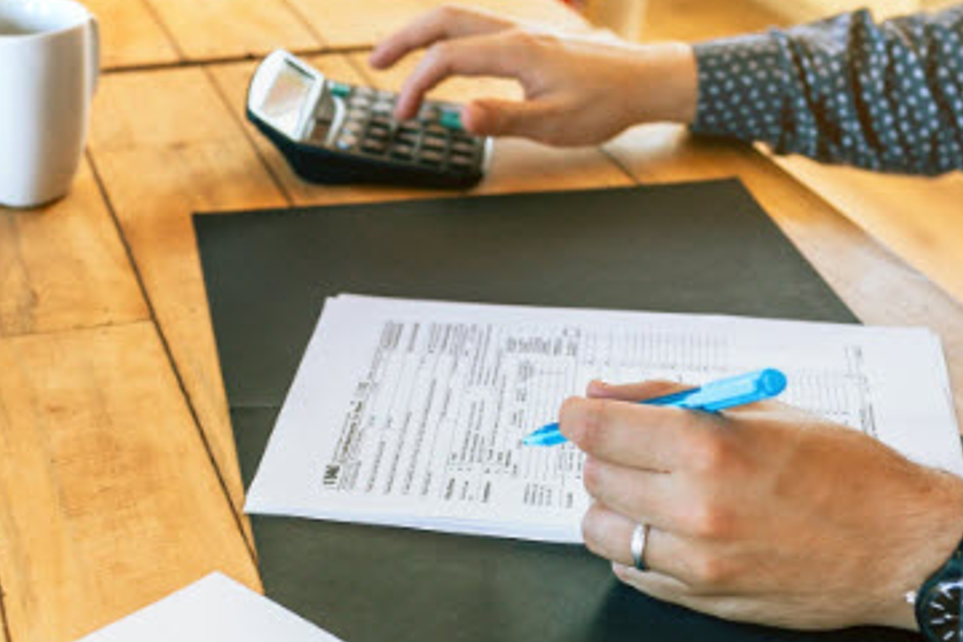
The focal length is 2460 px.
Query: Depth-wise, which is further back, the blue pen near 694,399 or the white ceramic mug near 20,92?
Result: Measured from the camera, the farther of the blue pen near 694,399 and the white ceramic mug near 20,92 is the white ceramic mug.
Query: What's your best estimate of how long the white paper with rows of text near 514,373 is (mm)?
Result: Along its longest axis, the white paper with rows of text near 514,373 measures 283 mm.
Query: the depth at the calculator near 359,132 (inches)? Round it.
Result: Measured from the camera, the calculator near 359,132 is 50 in away.
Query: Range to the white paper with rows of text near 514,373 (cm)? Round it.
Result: The distance between the lens and the white paper with rows of text near 514,373 is 105 cm.
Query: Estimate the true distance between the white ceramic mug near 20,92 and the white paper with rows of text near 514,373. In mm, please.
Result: The distance separating the white ceramic mug near 20,92 and the white paper with rows of text near 514,373 is roughly 294 mm.
